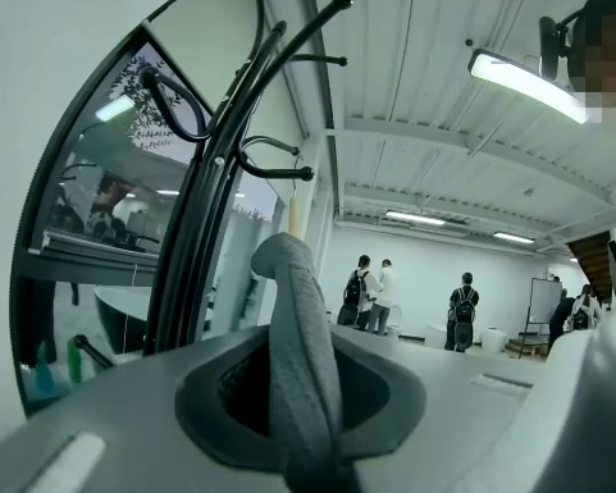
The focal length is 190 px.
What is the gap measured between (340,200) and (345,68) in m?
2.37

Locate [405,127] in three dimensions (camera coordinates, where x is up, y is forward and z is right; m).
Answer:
(1.193, 1.656, 1.008)

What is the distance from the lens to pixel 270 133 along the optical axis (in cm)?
111.0

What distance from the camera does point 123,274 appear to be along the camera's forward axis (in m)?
0.48

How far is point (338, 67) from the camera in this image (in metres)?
1.06

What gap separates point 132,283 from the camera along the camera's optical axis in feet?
1.71

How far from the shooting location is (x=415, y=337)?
141.98 inches

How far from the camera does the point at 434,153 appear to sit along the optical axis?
1.97 m

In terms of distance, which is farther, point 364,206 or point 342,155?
point 364,206

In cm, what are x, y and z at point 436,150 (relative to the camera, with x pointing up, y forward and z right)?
(111.7, 192.7, 154.5)

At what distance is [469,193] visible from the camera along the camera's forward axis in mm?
2595

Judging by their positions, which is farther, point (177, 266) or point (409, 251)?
point (409, 251)

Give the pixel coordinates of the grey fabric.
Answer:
[296,343]

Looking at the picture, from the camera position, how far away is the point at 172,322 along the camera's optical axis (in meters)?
0.18

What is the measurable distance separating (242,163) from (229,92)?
107 mm

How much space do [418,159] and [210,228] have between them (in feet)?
9.01

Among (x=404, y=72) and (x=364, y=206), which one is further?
(x=364, y=206)

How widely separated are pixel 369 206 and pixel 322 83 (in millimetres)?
2621
